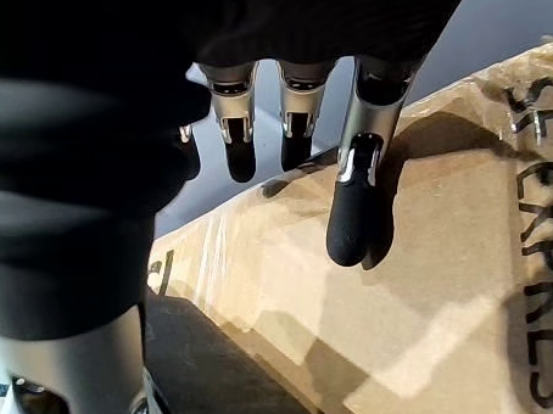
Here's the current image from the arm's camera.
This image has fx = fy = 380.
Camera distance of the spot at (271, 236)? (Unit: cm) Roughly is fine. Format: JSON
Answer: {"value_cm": 17}
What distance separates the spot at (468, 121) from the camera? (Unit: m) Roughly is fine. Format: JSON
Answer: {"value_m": 0.12}
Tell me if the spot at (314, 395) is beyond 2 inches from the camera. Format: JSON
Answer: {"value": true}
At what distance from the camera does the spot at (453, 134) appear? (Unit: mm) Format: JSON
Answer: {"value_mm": 120}
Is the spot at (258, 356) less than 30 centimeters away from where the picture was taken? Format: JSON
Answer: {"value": true}
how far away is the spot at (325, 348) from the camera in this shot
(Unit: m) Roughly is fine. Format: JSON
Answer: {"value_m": 0.13}
